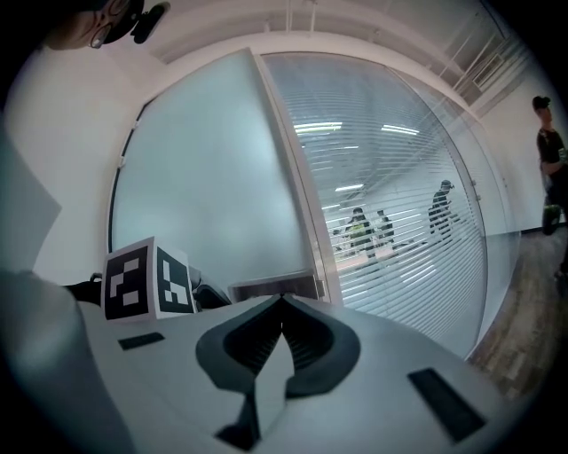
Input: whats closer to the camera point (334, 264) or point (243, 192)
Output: Point (334, 264)
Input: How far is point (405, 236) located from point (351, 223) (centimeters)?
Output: 20.4 centimeters
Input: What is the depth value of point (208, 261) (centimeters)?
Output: 35.0 centimeters
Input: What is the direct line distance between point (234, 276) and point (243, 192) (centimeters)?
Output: 23.9 centimeters
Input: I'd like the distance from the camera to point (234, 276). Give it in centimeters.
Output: 34.6 centimeters
